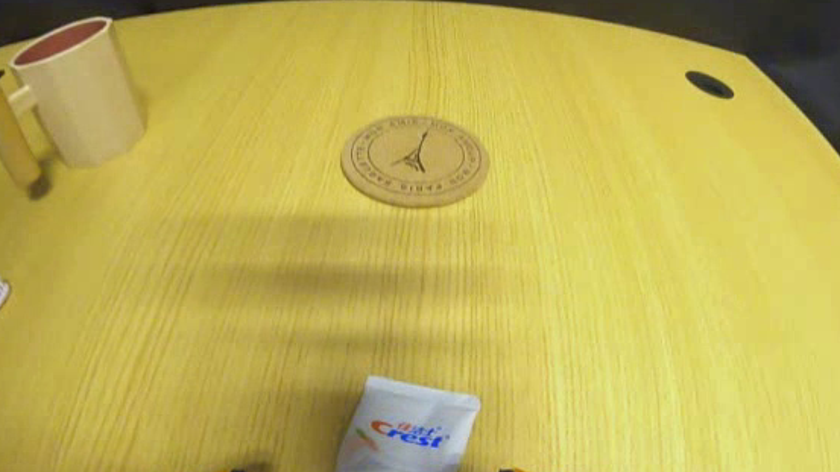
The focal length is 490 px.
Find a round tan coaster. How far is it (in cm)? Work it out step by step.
Position in the image: (412, 157)
Edge pixels: (342, 161), (486, 161)
Size in pixels = 486 - 342 = 144 px
True size ~ 9.5 cm
Distance = focal length * true size / size in pixels = 490 * 9.5 / 144 = 32.3 cm
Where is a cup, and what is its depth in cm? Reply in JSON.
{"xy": [69, 66], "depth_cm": 24.4}
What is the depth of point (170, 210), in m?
0.29
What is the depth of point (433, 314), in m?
0.24
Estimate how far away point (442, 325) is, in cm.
23.2
